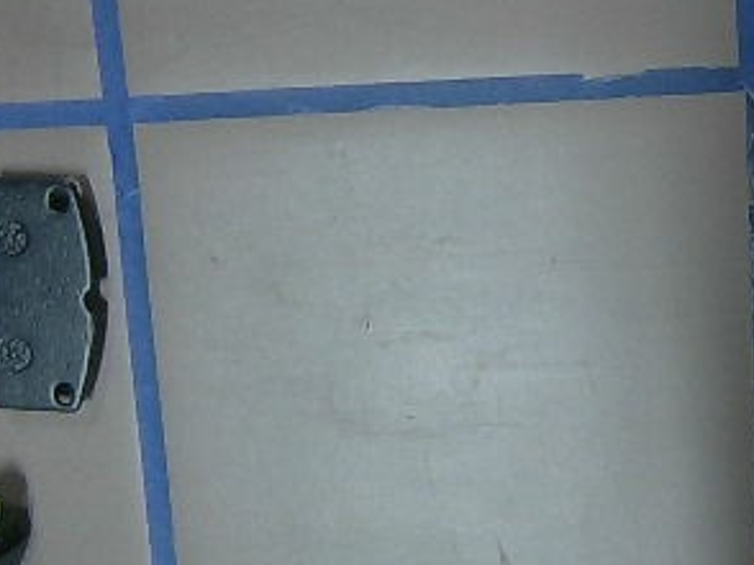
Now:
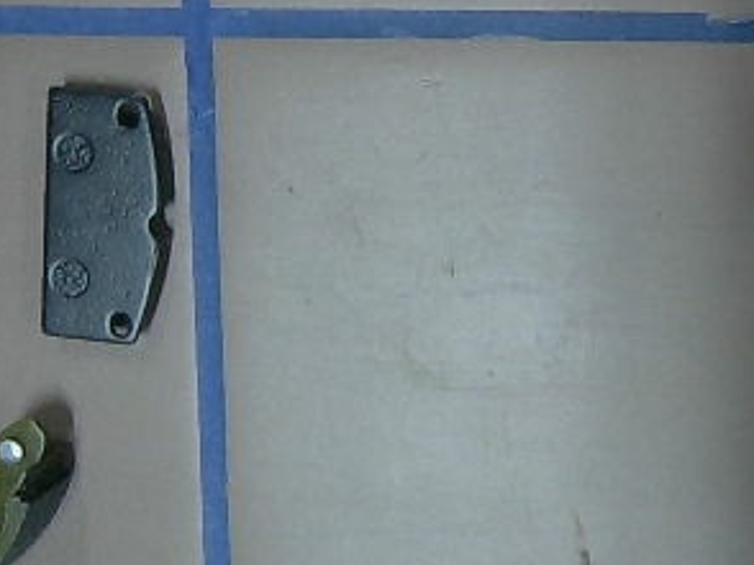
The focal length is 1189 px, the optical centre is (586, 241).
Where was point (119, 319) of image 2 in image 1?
[62, 389]
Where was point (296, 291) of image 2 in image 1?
[224, 353]
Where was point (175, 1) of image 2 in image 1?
[96, 92]
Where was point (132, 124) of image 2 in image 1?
[63, 208]
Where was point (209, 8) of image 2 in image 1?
[127, 98]
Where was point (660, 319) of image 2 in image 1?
[562, 357]
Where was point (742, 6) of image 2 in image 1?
[614, 65]
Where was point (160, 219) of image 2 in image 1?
[94, 294]
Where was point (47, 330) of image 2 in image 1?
out of view
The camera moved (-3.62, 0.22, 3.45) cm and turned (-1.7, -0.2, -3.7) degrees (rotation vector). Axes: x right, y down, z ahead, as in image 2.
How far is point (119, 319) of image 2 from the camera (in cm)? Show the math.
Same point in image 1: (62, 389)
Lens distortion: small
With the camera's turn undone = (62, 389) rotated by (1.7, 0.2, 3.7) degrees = (61, 319)
Shift in x = 61 − 119 = -58 px
Pixels from centre = 61 − 586 = -525 px
Depth = (focal length × move right − pixels from centre × move ahead) ÷ shift = (1189 × (-3.62) − (-525) × 3.45) ÷ (-58) = (-4304.18 − (-1811.25)) ÷ (-58) = -2492.93 ÷ (-58) = 43.0 cm
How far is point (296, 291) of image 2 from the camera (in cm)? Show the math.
Same point in image 1: (224, 353)
Lens distortion: small
With the camera's turn undone = (224, 353) rotated by (1.7, 0.2, 3.7) degrees = (224, 294)
Shift in x = 224 − 296 = -72 px
Pixels from centre = 224 − 586 = -362 px
Depth = (focal length × move right − pixels from centre × move ahead) ÷ shift = (1189 × (-3.62) − (-362) × 3.45) ÷ (-72) = (-4304.18 − (-1248.9)) ÷ (-72) = -3055.28 ÷ (-72) = 42.4 cm
